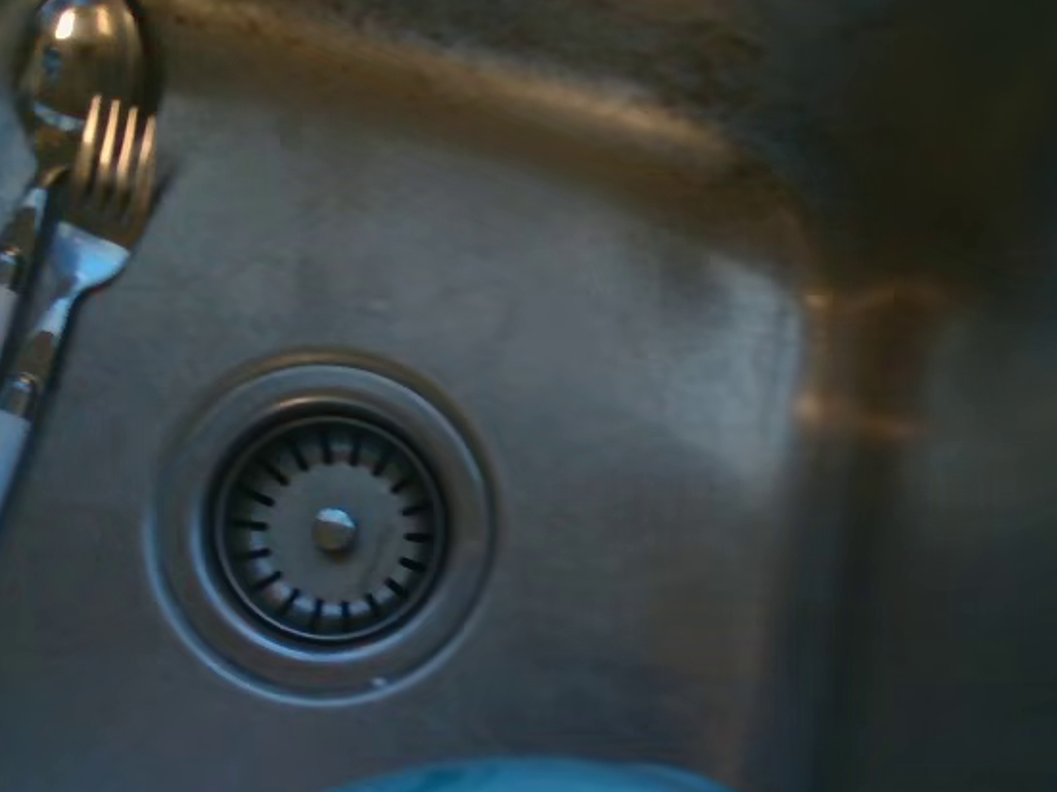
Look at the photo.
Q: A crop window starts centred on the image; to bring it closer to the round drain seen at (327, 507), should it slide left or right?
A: left
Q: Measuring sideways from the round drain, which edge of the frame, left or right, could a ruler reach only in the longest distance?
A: right
